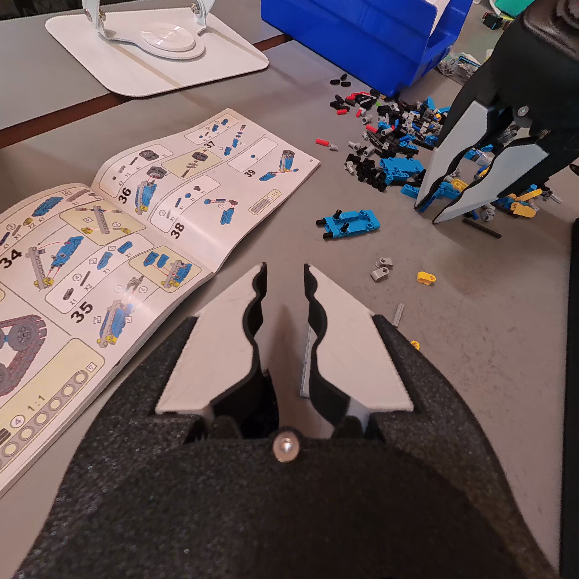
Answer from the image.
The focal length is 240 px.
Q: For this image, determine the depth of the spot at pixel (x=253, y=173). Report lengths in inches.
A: 9.6 inches
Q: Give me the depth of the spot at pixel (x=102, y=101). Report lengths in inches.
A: 9.8 inches
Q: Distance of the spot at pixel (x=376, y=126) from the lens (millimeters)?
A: 341 millimeters
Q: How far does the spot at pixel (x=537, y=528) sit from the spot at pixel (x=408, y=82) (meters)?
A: 0.498 meters
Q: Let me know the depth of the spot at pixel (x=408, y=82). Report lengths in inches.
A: 13.9 inches
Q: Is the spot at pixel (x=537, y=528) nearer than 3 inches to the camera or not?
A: No
